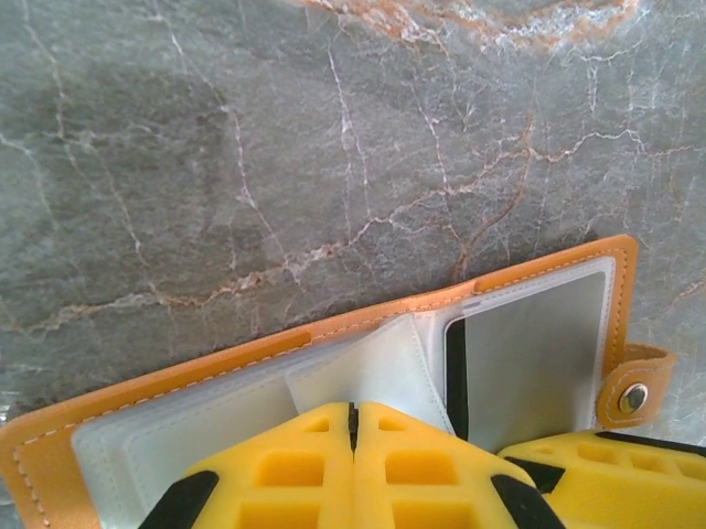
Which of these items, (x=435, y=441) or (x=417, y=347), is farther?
(x=417, y=347)

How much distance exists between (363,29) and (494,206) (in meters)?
0.053

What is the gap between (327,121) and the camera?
0.086m

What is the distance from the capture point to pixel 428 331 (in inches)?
4.06

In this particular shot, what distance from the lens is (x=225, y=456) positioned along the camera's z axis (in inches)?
2.68

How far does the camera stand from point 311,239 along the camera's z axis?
0.299 ft

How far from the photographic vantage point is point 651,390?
0.448 feet

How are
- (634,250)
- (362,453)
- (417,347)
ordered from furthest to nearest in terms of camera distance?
(634,250), (417,347), (362,453)

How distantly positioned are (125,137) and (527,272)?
98 mm

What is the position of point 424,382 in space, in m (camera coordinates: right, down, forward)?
(0.018, 0.028, 0.104)

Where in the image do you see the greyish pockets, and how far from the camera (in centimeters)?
(368,357), 9.6 centimeters

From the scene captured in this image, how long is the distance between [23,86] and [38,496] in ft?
0.233

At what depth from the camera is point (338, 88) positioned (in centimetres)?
8.5

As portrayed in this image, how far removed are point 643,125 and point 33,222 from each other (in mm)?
152

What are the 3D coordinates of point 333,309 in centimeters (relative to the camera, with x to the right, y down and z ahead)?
(-0.3, 1.0, 9.8)

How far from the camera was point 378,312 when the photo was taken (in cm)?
10.0

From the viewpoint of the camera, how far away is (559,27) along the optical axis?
0.104m

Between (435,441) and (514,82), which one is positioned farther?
(514,82)
